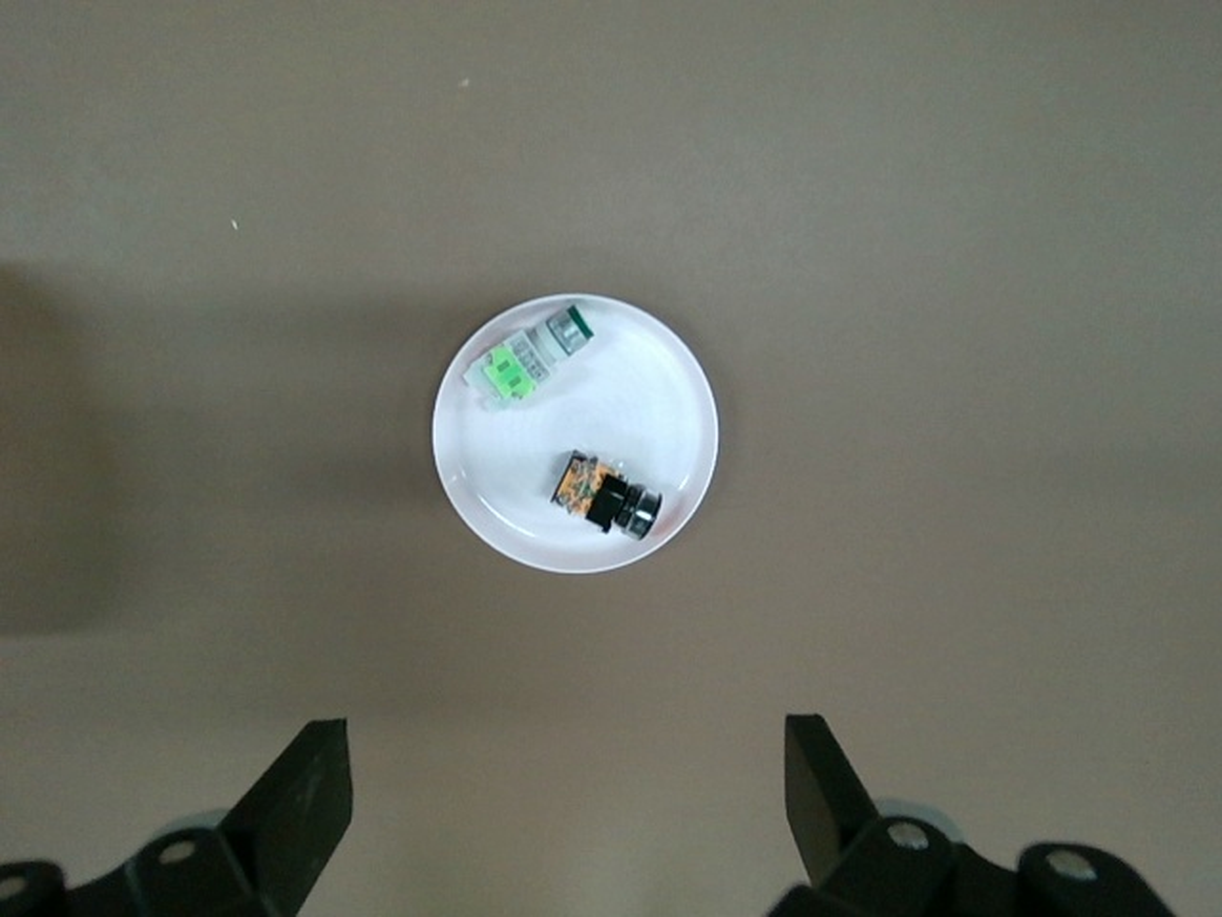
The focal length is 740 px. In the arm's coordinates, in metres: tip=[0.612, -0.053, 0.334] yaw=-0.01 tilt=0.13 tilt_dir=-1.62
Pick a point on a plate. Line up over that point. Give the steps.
Plate: pixel (631, 402)
Spot straight below the gripper: (595, 425)
Gap right in the picture: about 0.023 m
Gap up in the picture: about 0.016 m
Picture right, in the arm's axes = (cos(yaw), sin(yaw)) = (cos(-0.01), sin(-0.01)) = (1.000, -0.010)
Picture up, in the arm's axes = (-sin(yaw), cos(yaw)) = (0.010, 1.000)
Move = gap right * picture right + gap up * picture up = 0.023 * (1.000, -0.010) + 0.016 * (0.010, 1.000) = (0.023, 0.016) m
Goal = tip + move = (0.612, -0.053) + (0.023, 0.016) = (0.635, -0.037) m
Length of the move = sqrt(0.023^2 + 0.016^2) = 0.028 m
Already lined up (within 0.02 m)? 0.028 >= 0.02, so no
